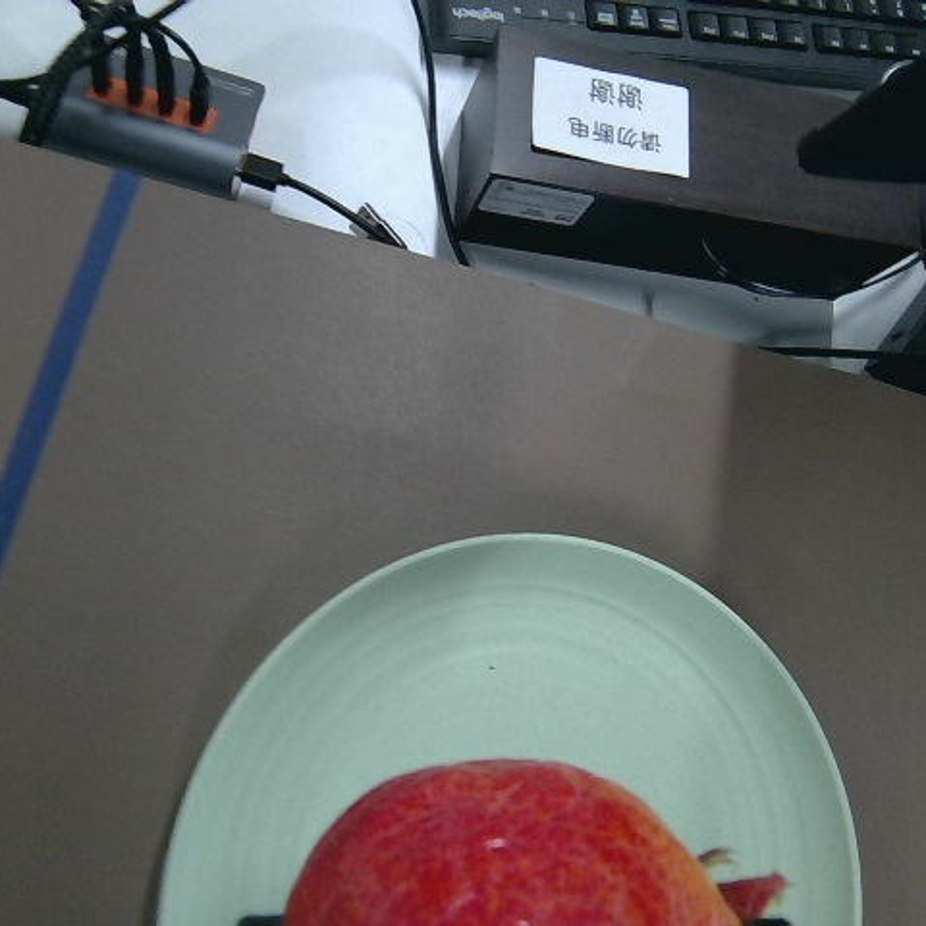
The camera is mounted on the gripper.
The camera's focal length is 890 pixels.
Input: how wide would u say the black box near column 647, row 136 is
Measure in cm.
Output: 10.3 centimeters
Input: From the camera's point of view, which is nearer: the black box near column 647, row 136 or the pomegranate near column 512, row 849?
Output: The pomegranate
